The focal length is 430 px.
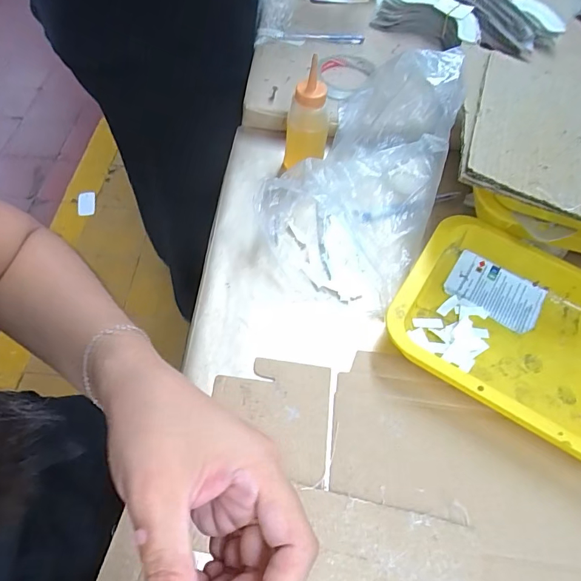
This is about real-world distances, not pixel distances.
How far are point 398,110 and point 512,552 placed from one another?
1.455 feet

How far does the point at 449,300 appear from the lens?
18.32 inches

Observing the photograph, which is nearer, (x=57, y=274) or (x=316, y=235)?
(x=57, y=274)

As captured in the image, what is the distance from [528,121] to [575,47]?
1.203 feet

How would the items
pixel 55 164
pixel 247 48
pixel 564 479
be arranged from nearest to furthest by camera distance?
1. pixel 564 479
2. pixel 247 48
3. pixel 55 164

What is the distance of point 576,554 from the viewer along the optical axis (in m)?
0.348

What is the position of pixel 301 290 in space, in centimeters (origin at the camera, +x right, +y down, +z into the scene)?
(1.1, 0.0, 46.5)

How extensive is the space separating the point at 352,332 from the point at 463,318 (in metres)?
0.118

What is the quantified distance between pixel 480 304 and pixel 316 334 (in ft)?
0.608

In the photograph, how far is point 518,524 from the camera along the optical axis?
0.355 m

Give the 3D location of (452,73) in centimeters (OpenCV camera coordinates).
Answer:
(17.3, -23.3, 46.4)

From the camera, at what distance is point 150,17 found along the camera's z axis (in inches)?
25.26

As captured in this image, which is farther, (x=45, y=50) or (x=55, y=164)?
(x=45, y=50)

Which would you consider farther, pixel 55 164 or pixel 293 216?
pixel 55 164

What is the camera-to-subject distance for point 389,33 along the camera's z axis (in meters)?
0.697

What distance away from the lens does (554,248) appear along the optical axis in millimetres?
499

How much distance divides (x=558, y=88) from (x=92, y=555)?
0.707 metres

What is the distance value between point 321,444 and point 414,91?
0.382 metres

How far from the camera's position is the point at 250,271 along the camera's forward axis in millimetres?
476

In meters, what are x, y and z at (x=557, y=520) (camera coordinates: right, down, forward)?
(0.222, 0.191, 0.359)

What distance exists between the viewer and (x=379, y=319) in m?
0.455

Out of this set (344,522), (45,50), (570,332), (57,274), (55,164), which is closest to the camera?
(57,274)

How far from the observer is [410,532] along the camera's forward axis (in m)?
0.343
